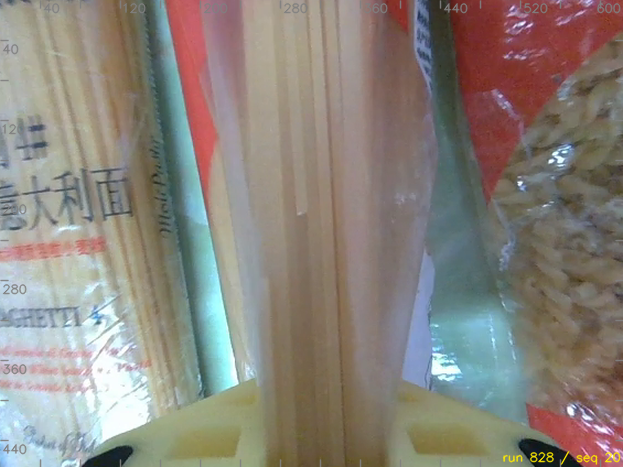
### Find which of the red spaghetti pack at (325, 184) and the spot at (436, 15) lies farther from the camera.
the spot at (436, 15)

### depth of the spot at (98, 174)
11.7 centimetres

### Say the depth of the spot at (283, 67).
5.3 centimetres

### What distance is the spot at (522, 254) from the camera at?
11.7 centimetres

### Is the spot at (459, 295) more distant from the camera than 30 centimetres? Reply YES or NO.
NO

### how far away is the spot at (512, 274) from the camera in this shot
12.1 centimetres

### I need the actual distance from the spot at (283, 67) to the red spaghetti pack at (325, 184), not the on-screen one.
1.5 centimetres

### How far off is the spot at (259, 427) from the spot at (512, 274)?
8.9 centimetres

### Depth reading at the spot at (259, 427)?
6.1 centimetres

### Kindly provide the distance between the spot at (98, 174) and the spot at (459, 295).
11.1 centimetres

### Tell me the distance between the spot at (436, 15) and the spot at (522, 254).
7.0 centimetres

